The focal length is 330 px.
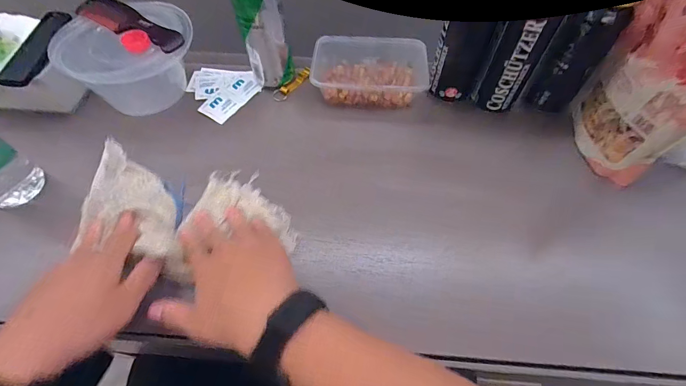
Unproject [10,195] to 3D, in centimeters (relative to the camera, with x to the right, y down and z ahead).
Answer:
(-41.8, 0.4, 41.4)

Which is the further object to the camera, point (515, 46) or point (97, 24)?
point (97, 24)

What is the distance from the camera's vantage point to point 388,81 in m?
0.518

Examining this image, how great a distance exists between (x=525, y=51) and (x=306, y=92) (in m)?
0.305

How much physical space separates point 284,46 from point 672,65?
18.17 inches

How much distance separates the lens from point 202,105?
506mm

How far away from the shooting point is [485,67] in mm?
456

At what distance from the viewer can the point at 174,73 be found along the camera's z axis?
1.635 ft

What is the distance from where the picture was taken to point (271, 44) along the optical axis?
1.576ft

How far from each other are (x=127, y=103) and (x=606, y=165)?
0.702 m

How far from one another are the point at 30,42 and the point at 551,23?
0.693m

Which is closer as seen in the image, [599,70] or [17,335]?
[17,335]

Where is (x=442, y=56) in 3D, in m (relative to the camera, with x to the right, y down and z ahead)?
(0.137, -0.187, 0.456)

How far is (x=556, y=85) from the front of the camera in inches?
17.93

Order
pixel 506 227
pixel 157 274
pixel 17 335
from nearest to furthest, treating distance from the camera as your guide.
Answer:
pixel 17 335 < pixel 157 274 < pixel 506 227

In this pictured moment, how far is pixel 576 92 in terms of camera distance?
46.8 cm

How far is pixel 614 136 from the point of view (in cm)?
41.3

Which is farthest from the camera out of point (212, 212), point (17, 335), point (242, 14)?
point (242, 14)

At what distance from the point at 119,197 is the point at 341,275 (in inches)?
11.32

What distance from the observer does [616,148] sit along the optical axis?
0.412 metres

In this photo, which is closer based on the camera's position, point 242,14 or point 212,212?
point 212,212

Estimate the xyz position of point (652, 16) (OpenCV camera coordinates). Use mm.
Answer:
(365, -208, 391)

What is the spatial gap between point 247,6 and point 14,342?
416mm
